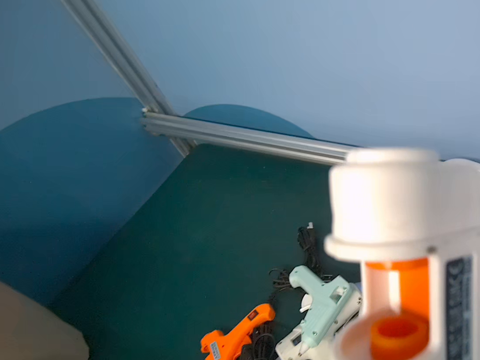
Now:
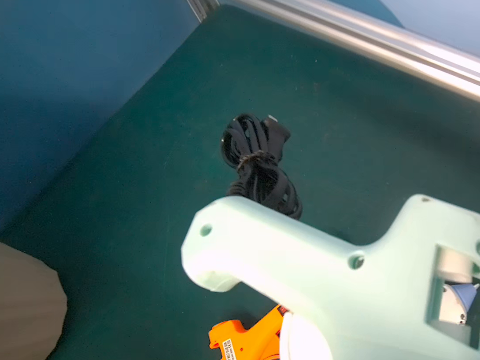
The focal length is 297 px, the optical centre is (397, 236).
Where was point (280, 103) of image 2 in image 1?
[241, 198]
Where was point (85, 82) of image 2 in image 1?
[105, 208]
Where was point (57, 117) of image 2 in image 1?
[84, 232]
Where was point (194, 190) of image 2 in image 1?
[181, 262]
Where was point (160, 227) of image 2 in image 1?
[157, 290]
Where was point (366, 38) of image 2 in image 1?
[292, 149]
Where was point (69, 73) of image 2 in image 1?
[95, 203]
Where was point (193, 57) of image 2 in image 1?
[180, 180]
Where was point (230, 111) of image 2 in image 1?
[206, 209]
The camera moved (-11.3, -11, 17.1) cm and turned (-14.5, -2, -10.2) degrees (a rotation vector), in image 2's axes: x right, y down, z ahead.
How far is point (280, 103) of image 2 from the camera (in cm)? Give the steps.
Match in image 1: (241, 198)
Lens distortion: small, but non-square pixels can throw off triangulation
Depth ≈ 43.5 cm
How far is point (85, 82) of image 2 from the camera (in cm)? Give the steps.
Match in image 1: (105, 208)
Lens distortion: small, but non-square pixels can throw off triangulation
Depth ≈ 41.4 cm
